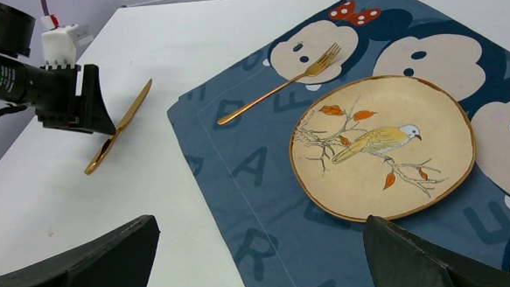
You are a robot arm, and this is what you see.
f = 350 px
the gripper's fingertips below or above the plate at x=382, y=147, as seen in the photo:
below
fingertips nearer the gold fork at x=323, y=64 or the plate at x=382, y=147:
plate
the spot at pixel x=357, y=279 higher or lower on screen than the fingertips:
lower
